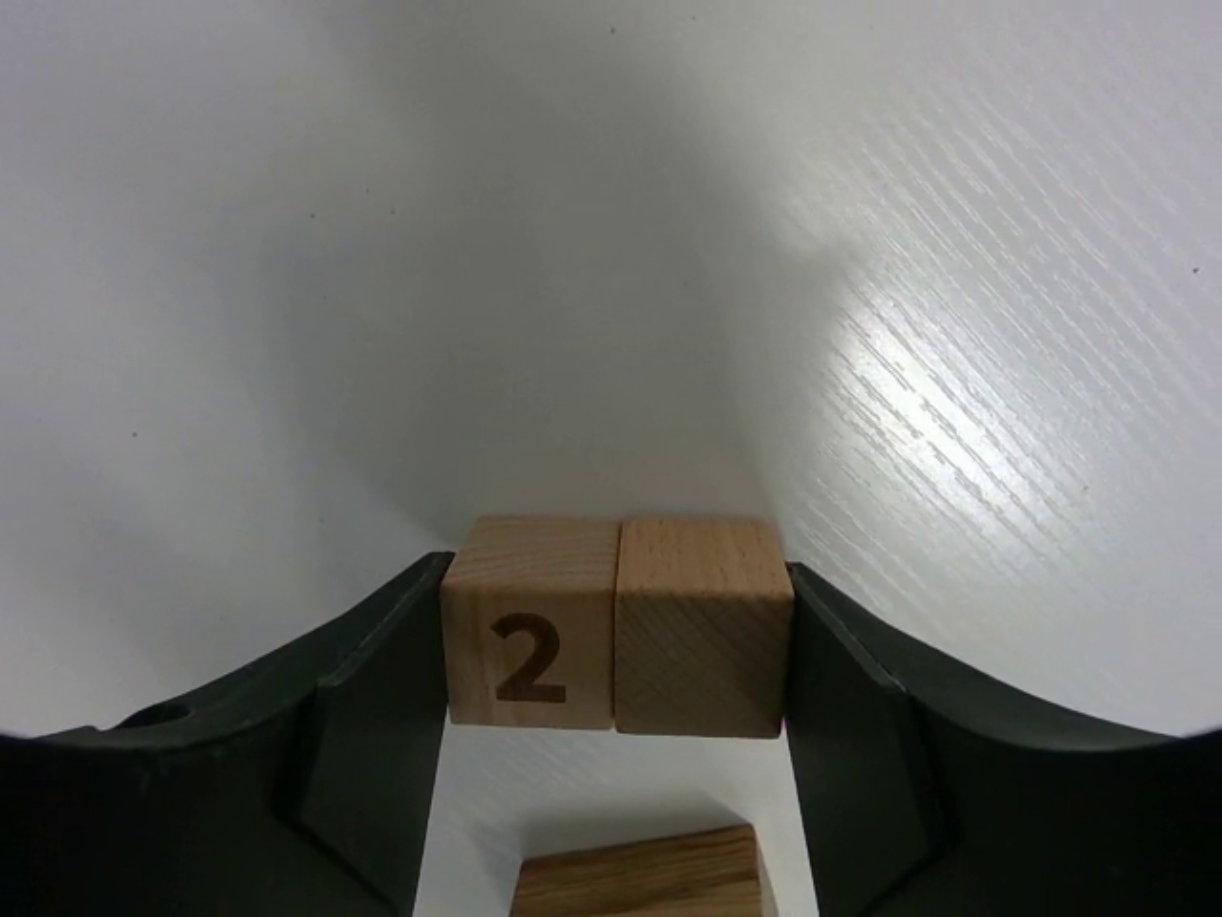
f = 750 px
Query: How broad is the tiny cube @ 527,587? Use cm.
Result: The real width of the tiny cube @ 527,587 is roughly 2.9 centimetres.
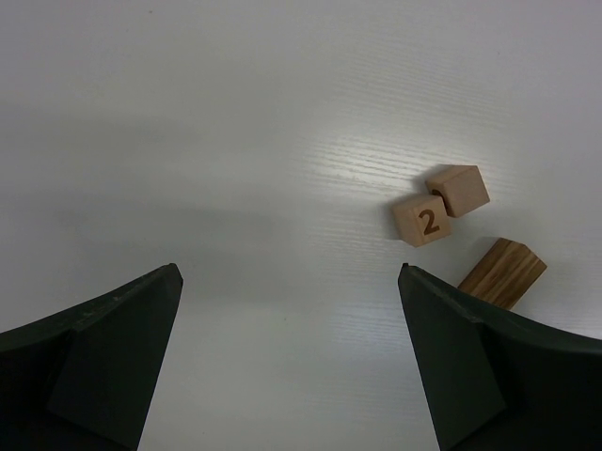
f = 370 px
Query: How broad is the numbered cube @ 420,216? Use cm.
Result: The real width of the numbered cube @ 420,216 is roughly 3.8 centimetres.
